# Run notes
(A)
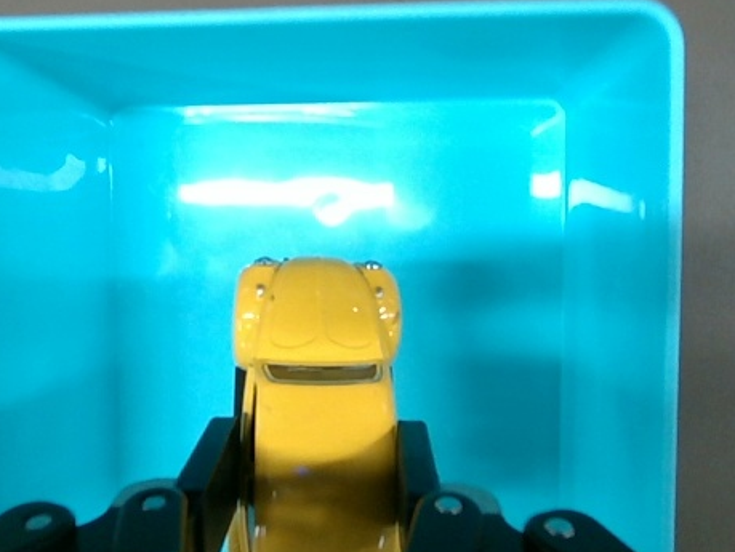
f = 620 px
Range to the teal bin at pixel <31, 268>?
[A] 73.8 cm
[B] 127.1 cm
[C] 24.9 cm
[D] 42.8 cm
C
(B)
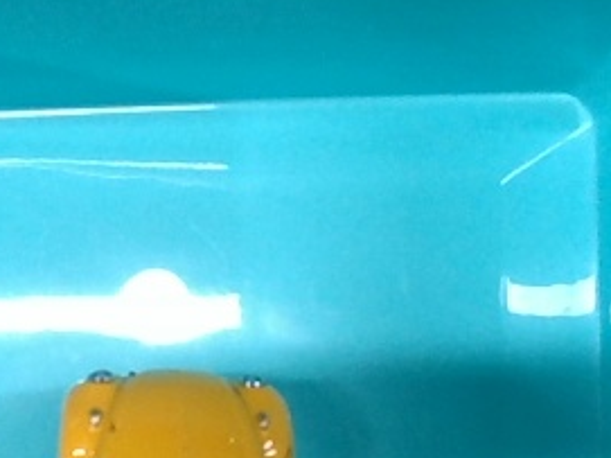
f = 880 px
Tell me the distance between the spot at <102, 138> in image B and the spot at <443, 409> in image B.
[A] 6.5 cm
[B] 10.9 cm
B
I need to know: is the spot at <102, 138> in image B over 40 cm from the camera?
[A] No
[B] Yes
A
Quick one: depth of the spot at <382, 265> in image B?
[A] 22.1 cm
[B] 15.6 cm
A
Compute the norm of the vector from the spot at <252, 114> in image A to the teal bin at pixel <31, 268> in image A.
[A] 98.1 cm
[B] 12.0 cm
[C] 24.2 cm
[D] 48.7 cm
B
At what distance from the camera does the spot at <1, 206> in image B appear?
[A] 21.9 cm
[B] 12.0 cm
A
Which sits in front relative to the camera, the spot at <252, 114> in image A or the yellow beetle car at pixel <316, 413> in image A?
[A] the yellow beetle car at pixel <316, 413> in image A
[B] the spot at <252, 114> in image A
A
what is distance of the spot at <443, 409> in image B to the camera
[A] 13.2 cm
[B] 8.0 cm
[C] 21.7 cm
C
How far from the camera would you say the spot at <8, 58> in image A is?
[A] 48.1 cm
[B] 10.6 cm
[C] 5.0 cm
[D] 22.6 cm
D
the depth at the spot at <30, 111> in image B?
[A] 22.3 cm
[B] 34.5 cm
A
